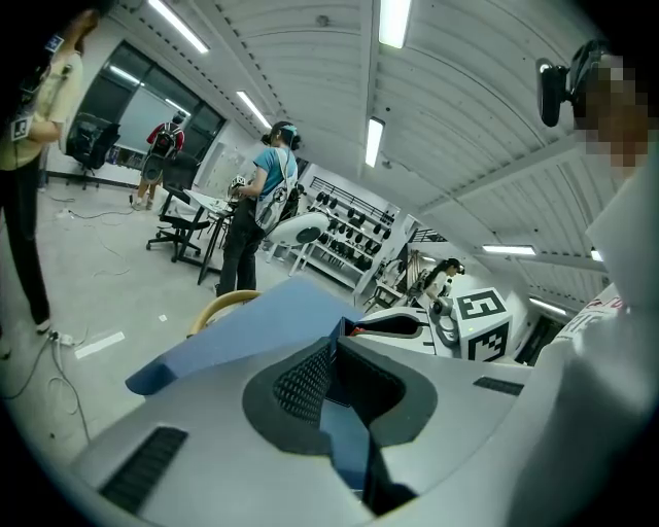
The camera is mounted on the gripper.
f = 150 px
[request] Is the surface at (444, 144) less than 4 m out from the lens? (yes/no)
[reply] Yes
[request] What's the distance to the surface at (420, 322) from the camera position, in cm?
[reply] The depth is 18 cm.
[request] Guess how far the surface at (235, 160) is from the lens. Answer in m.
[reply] That's 3.61 m.
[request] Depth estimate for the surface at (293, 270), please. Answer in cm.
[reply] Its depth is about 256 cm.
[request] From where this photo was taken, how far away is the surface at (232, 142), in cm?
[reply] That's 325 cm.
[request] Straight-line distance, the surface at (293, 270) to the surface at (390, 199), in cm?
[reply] Close to 308 cm.
